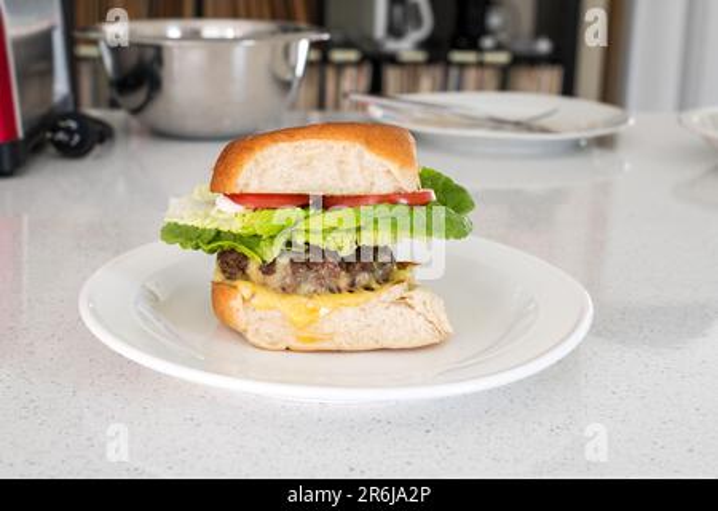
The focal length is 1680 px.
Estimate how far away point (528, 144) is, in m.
1.364
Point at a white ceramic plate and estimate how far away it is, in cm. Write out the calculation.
Pixel: (209, 353)
Edges: (85, 320), (587, 329)
Apparent size = √((587 − 85)² + (329 − 320)²) = 502 px
Actual size ≈ 24.8 cm
Distance from the camera = focal length × actual size ÷ apparent size = 1680 × 24.8 ÷ 502 = 83.0 cm
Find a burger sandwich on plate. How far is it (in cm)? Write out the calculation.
Pixel: (321, 238)
Edges: (165, 219), (465, 235)
Apparent size = √((465 − 165)² + (235 − 219)²) = 300 px
Actual size ≈ 14.9 cm
Distance from the camera = focal length × actual size ÷ apparent size = 1680 × 14.9 ÷ 300 = 83.4 cm
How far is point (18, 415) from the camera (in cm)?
76.1
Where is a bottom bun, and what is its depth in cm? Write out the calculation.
Pixel: (340, 324)
Edges: (219, 318), (449, 324)
Apparent size = √((449 − 219)² + (324 − 318)²) = 230 px
Actual size ≈ 11.3 cm
Distance from the camera = focal length × actual size ÷ apparent size = 1680 × 11.3 ÷ 230 = 82.5 cm
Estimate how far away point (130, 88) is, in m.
1.336
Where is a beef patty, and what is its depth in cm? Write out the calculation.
Pixel: (316, 270)
Edges: (220, 270), (409, 270)
Apparent size = 409 − 220 = 189 px
Actual size ≈ 9.4 cm
Distance from the camera = focal length × actual size ÷ apparent size = 1680 × 9.4 ÷ 189 = 83.6 cm
